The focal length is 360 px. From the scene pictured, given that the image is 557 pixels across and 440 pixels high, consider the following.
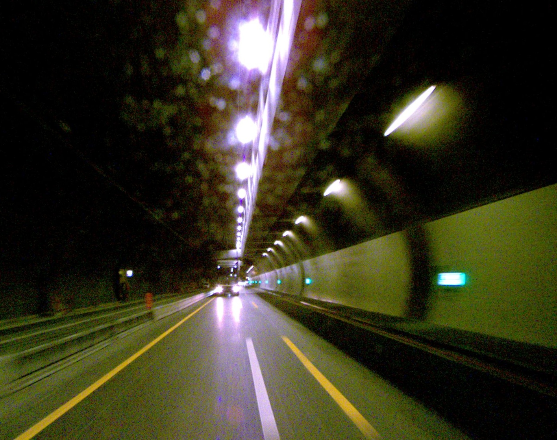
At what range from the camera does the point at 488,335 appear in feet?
27.7

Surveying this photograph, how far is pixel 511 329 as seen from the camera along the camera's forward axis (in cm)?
790

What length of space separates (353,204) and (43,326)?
45.6 ft

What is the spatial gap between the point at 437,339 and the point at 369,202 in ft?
19.2

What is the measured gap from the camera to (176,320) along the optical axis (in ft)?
50.1

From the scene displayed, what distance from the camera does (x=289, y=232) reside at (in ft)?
91.2

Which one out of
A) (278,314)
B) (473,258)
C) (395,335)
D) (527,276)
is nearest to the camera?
(527,276)

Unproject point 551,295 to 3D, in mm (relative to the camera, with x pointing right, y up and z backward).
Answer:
(5074, -1468, -7254)

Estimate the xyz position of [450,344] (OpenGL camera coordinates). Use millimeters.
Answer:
(4011, -2932, -8562)

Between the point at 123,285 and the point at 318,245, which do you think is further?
the point at 123,285

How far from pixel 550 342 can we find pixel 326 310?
1221 cm

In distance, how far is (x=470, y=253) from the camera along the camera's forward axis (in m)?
9.60

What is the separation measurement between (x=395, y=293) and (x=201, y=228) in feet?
102

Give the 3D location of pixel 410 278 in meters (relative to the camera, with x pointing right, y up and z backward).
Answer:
(4.43, -2.05, -12.65)

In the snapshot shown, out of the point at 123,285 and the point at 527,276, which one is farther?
the point at 123,285

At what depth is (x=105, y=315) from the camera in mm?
18223

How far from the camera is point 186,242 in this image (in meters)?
46.5

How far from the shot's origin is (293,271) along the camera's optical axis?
122 ft

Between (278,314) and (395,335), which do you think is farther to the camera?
(278,314)

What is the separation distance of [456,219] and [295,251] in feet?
71.3

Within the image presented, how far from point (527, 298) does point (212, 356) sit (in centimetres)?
661

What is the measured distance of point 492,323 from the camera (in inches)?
334

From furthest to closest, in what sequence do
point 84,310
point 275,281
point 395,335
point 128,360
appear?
point 275,281 → point 84,310 → point 395,335 → point 128,360
